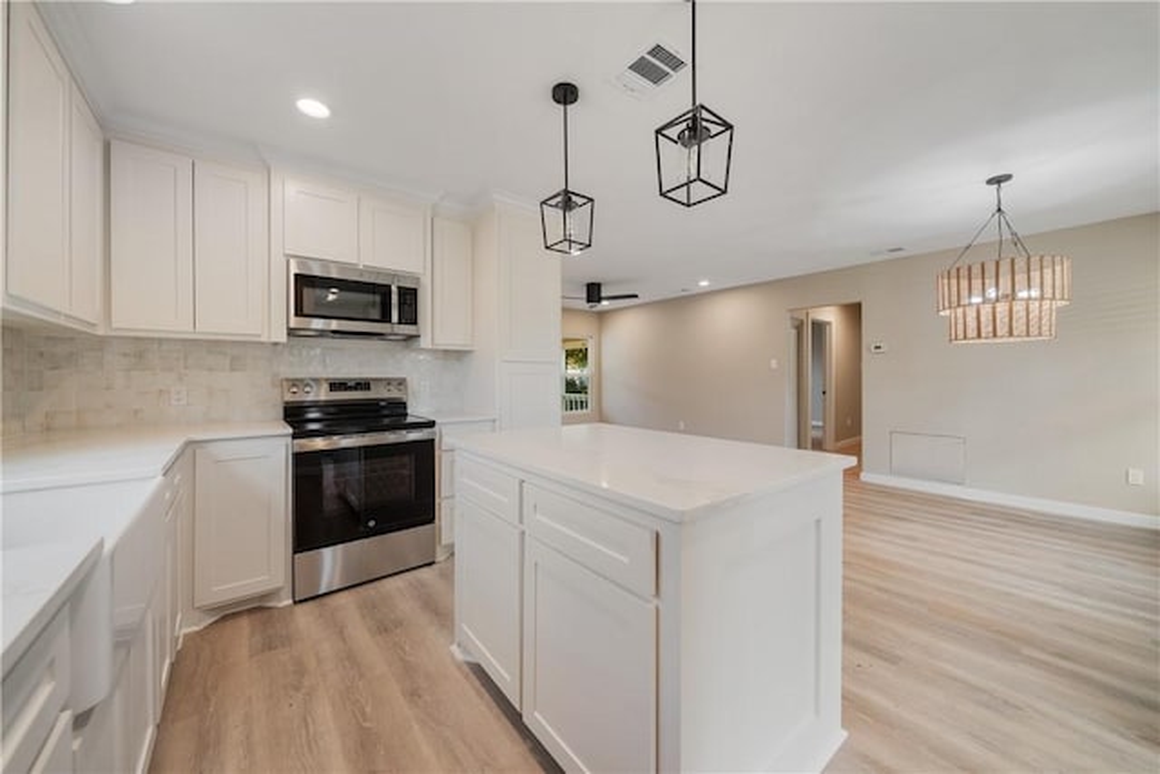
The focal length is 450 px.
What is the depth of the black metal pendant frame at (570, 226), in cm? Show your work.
Opposite edges: (567, 188), (567, 254)
Real size ≈ 29.4 cm
Apparent size = 254 − 188 = 66 px
Depth = focal length × real size ÷ apparent size = 450 × 29.4 ÷ 66 = 200.5 cm
